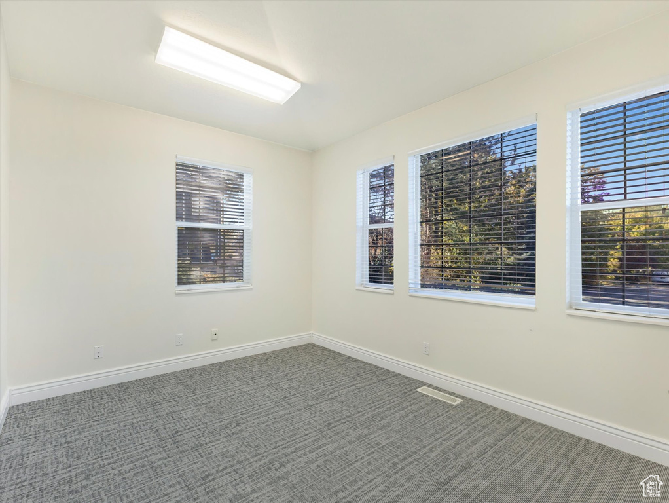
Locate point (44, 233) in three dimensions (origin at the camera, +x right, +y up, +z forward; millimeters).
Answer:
(-2507, 156, 2945)

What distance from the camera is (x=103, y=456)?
2.10 m

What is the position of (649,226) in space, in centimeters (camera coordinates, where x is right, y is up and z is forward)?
(198, 16, 214)

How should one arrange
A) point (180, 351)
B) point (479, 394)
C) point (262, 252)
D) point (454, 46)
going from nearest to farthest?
point (454, 46) → point (479, 394) → point (180, 351) → point (262, 252)

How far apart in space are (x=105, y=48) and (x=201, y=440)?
281 cm

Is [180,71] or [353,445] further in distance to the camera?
[180,71]

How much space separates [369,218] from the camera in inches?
162

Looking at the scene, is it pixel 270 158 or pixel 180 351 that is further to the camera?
pixel 270 158

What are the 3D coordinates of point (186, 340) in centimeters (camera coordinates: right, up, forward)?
(-162, -98, 372)

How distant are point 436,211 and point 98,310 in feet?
11.0

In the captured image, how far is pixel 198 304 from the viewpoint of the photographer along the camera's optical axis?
381 centimetres

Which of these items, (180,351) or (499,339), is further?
(180,351)

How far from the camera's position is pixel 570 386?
238cm

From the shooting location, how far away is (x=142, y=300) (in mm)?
3436

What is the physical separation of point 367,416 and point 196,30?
2.98m

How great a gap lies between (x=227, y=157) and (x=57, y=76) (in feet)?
5.35

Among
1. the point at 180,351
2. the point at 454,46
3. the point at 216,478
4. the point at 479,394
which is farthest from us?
the point at 180,351

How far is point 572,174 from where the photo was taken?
245cm

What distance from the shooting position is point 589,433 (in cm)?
228

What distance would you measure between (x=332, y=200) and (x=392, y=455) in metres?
3.10

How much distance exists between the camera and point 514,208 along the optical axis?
276 centimetres

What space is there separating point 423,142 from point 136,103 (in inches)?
110

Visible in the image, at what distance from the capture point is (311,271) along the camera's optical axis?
484cm
